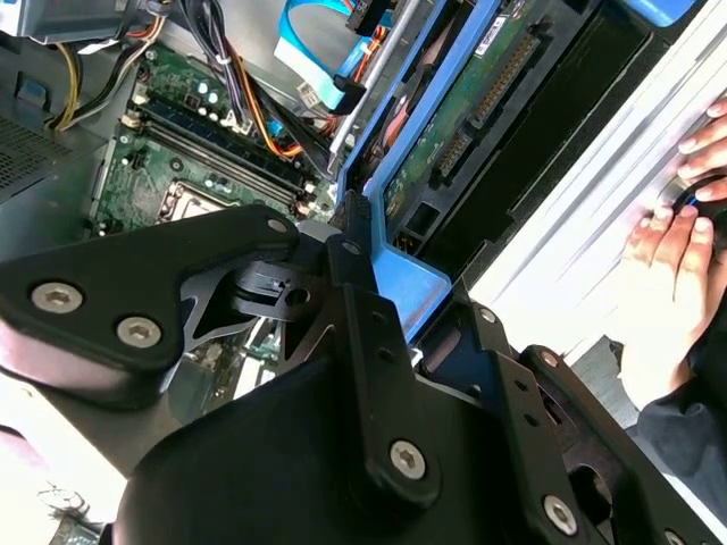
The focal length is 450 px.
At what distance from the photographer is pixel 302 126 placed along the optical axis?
30.8cm

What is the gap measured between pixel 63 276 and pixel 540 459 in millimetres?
85

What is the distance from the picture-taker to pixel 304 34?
0.342m

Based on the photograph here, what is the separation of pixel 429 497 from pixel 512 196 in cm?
9.9

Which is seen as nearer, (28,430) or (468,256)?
(28,430)

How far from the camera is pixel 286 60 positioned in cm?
17.6

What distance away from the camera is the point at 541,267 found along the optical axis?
45.0 cm

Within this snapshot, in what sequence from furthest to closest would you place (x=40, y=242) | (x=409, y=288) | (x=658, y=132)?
(x=658, y=132) → (x=40, y=242) → (x=409, y=288)

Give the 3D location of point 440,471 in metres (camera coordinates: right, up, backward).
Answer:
(0.012, -0.030, -0.067)

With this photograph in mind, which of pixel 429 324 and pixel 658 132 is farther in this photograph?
pixel 658 132

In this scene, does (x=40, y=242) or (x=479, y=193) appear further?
(x=40, y=242)

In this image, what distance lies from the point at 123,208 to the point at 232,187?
0.334 ft

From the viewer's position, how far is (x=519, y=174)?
0.134 meters

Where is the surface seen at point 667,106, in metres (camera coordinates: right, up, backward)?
(0.254, 0.136, -0.370)

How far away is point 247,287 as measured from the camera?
0.347ft

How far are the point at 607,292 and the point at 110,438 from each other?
0.494 metres

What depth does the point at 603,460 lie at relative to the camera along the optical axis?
0.095 metres

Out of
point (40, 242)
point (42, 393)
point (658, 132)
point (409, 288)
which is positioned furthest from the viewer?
point (658, 132)

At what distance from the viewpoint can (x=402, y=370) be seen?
0.268ft

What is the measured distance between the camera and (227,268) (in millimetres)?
96

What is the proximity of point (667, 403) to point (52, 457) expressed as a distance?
716 mm

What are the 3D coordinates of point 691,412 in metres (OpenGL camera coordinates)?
(0.424, -0.186, -0.573)

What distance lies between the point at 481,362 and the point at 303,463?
0.055 m
